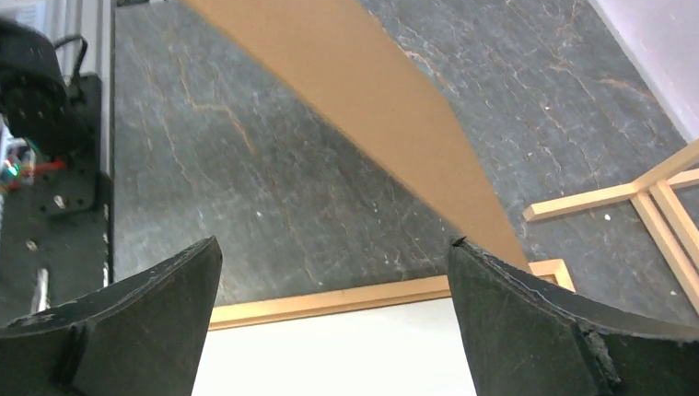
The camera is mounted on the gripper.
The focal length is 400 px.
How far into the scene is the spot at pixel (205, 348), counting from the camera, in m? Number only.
0.382
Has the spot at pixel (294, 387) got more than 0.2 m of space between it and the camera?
yes
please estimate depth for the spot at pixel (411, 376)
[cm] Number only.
38.3
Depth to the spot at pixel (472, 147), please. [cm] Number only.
49.6
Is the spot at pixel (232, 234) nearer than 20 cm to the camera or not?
no
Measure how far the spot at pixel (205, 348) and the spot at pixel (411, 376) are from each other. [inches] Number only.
7.9
